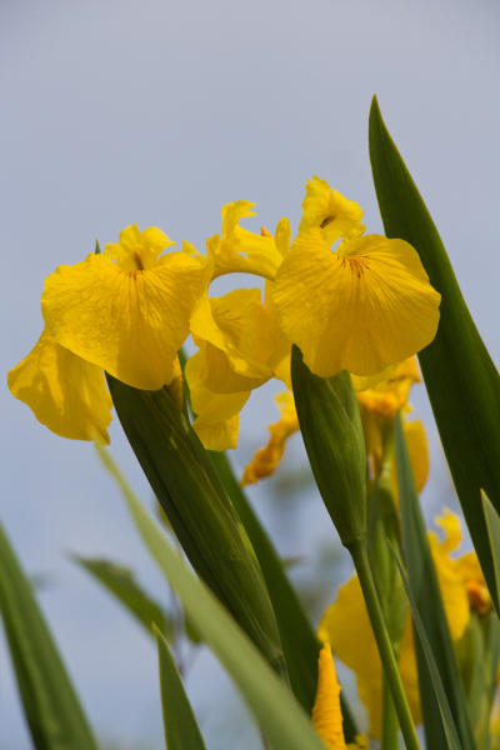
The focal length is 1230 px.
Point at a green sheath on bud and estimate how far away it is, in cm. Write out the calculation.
Position in the image: (198, 510)
Edge pixels: (108, 375), (283, 673)
Size in pixels = √((283 − 108)² + (673 − 375)²) = 346 px
True size ≈ 8.4 cm
Distance = focal length × true size ÷ size in pixels = 1230 × 8.4 ÷ 346 = 29.9 cm
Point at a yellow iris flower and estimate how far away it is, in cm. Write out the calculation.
Position in the image: (359, 628)
Edge pixels: (356, 680), (459, 520)
Size in pixels = √((459 − 356)² + (680 − 520)²) = 190 px
True size ≈ 6.4 cm
Distance = focal length × true size ÷ size in pixels = 1230 × 6.4 ÷ 190 = 41.4 cm
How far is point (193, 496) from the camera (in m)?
0.300
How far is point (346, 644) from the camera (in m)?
0.410
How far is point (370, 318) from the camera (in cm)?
29.5
